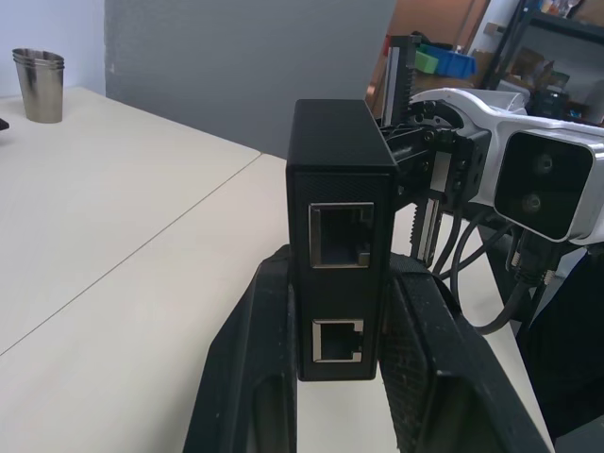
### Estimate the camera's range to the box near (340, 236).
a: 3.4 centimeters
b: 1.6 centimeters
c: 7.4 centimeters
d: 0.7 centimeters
c

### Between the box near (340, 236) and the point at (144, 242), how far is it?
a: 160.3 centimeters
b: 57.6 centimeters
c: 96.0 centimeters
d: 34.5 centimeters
d

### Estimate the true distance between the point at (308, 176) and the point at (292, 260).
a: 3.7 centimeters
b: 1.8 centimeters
b

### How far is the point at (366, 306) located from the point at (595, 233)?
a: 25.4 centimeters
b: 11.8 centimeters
b

